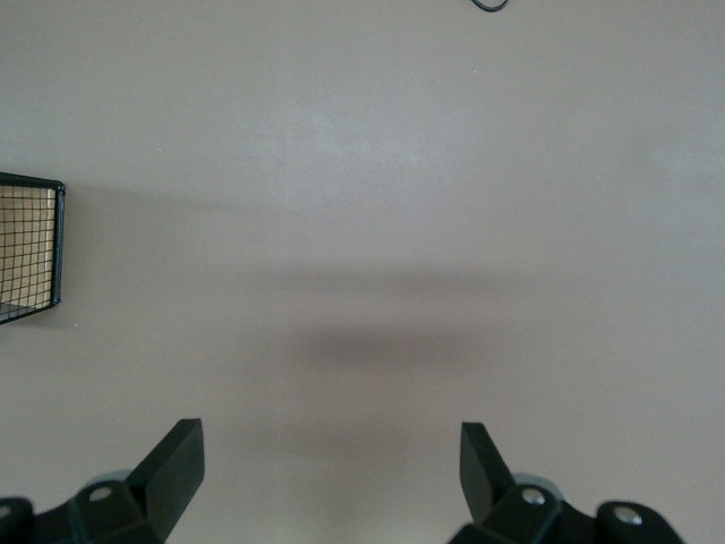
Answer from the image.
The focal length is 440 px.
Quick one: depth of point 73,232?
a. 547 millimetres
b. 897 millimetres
a.
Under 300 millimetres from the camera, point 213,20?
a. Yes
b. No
b.
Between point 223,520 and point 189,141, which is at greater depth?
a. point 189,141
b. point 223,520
b.
